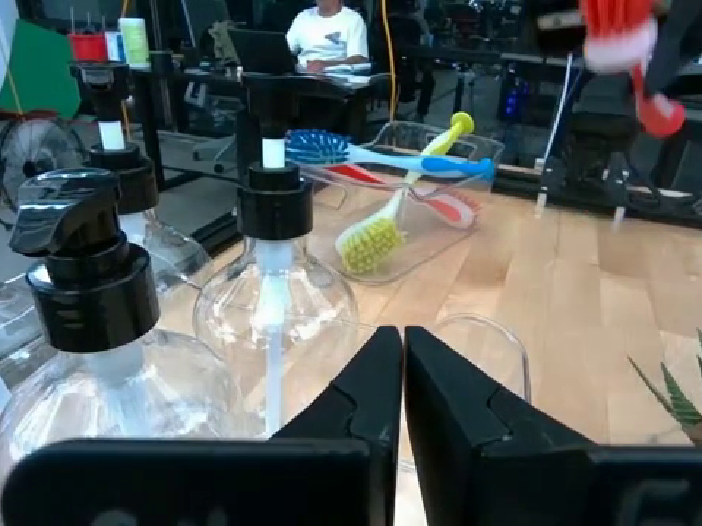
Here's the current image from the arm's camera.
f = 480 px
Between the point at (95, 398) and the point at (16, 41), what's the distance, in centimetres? 333.0 centimetres
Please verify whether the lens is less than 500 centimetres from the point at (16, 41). yes
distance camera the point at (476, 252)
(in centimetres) 55.1 centimetres
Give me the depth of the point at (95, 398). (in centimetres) 13.5 centimetres
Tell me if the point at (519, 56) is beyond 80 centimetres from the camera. yes
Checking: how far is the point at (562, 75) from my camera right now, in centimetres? 141.4 centimetres
